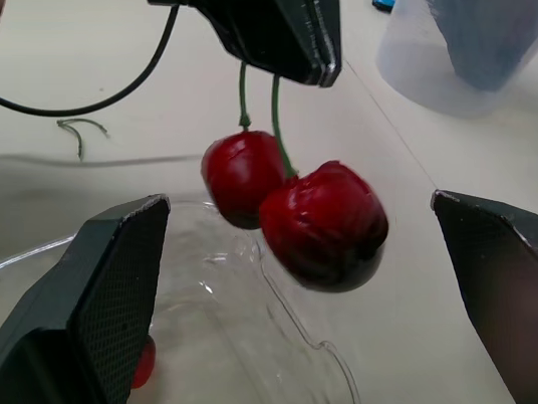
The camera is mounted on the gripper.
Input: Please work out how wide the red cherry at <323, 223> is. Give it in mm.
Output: 25 millimeters
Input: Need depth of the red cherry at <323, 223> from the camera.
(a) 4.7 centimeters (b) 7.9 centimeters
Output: b
